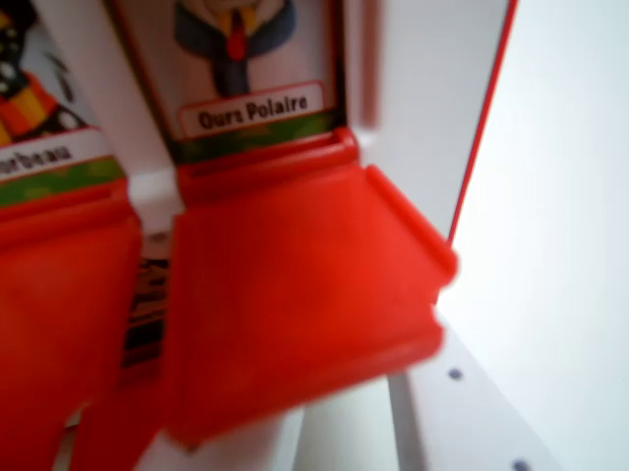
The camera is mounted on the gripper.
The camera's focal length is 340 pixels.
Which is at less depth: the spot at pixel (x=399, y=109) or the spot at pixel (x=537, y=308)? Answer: The spot at pixel (x=399, y=109).
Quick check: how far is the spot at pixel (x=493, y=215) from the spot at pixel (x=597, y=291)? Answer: Around 0.041 m, point to point.
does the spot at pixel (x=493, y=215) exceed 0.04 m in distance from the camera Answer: Yes.
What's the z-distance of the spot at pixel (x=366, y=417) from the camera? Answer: That's 0.095 m.
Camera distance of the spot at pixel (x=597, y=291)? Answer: It's 0.107 m away.
